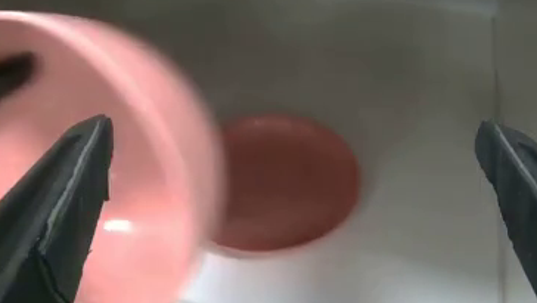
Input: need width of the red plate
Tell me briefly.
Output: The red plate is approximately 4.6 inches in width.
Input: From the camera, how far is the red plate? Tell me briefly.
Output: From where the picture was taken, the red plate is about 17.7 inches away.
